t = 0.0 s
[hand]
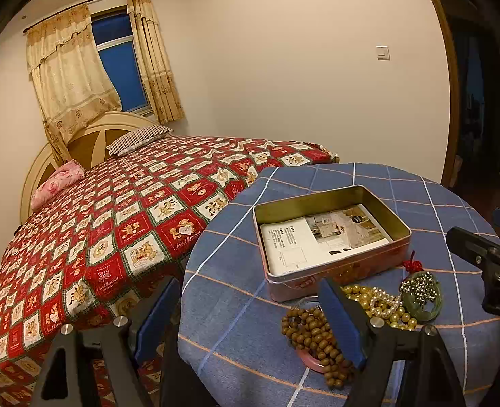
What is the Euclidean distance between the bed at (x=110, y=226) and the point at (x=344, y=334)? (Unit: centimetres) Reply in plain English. It's about 55.3cm.
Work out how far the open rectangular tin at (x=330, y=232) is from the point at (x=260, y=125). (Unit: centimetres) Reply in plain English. Roughly 180.9cm in a straight line.
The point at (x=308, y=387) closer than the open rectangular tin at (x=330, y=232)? Yes
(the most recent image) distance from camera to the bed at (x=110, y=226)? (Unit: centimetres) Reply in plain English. Estimated at 45.0cm.
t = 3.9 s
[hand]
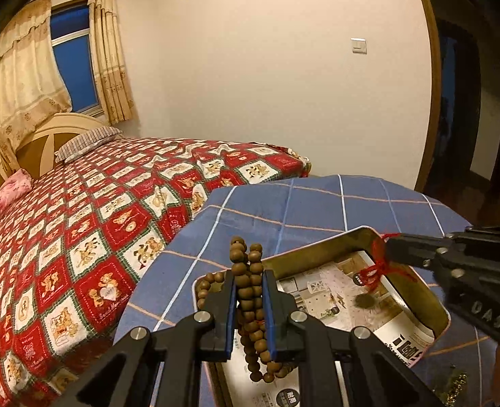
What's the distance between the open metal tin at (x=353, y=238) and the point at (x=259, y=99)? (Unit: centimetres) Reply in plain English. That's roughly 143.0cm.
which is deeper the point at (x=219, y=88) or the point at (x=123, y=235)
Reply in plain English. Farther: the point at (x=219, y=88)
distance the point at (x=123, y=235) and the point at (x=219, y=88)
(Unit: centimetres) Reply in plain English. 160.0cm
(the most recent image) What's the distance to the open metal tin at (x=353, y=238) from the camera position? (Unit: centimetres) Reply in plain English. It's about 21.3cm away.
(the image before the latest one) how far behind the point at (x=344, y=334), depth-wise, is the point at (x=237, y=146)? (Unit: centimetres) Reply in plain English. The point at (x=237, y=146) sits 76.6cm further back.
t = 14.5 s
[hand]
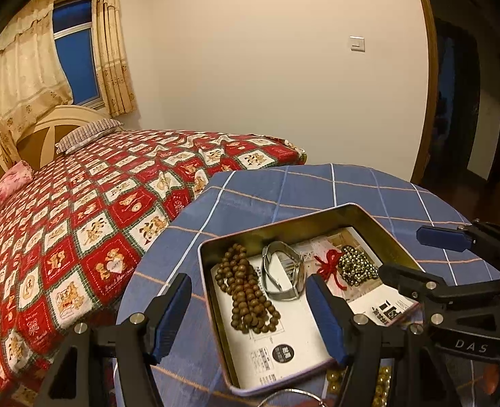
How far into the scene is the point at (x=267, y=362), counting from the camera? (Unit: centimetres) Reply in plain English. Looks like 13.8cm.
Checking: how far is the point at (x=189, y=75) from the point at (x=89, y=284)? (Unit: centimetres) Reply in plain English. roughly 199.9cm
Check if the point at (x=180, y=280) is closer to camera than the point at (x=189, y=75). Yes
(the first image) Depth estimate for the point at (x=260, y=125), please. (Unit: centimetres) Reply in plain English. It's about 192.4cm away.
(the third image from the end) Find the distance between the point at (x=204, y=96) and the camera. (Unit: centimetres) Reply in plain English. I'd estimate 227.0cm.
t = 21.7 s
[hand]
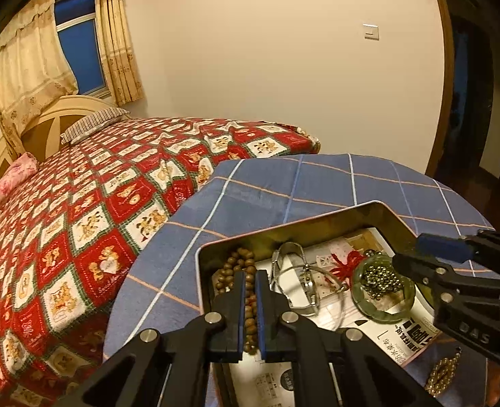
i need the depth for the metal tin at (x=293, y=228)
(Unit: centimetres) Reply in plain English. The depth is 18.6cm.
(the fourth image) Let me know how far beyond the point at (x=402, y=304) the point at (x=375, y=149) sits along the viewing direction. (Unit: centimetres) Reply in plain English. Roughly 96.7cm.
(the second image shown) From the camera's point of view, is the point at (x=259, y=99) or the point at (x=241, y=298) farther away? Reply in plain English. Farther: the point at (x=259, y=99)
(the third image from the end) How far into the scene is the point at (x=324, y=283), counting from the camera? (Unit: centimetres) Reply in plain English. Looks like 20.3cm.
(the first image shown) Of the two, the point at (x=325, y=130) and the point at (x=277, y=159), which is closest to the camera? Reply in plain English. Looks like the point at (x=277, y=159).
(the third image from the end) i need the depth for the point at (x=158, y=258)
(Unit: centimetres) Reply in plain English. Close to 25.0cm.
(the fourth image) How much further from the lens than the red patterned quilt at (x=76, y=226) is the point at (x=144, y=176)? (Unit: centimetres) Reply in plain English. By about 9.6cm.
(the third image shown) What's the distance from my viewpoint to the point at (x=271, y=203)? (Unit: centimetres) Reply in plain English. Roughly 32.1cm from the viewpoint.
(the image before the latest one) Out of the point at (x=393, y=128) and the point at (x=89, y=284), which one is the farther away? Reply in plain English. It would be the point at (x=393, y=128).
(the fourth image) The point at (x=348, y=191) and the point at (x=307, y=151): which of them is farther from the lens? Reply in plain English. It would be the point at (x=307, y=151).
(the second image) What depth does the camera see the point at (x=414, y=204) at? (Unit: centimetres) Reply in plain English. The point at (x=414, y=204) sits about 29.1cm away.
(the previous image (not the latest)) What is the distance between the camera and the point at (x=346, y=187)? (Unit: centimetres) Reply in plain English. The camera is 35.1cm from the point at (x=346, y=187).
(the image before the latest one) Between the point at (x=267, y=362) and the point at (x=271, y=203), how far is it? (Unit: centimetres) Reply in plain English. It comes to 22.6cm.
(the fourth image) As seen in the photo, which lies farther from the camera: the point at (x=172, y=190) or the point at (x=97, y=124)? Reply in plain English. The farther one is the point at (x=97, y=124).
